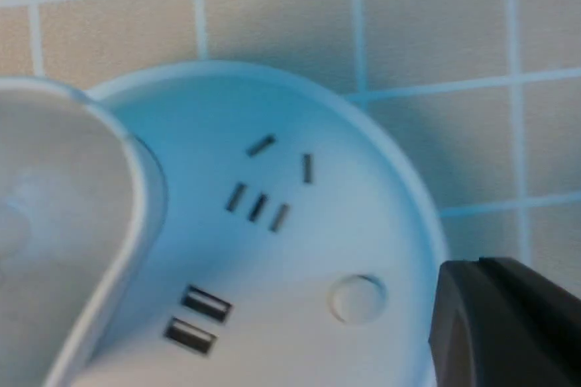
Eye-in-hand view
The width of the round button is 15 mm.
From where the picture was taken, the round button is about 152 mm away.
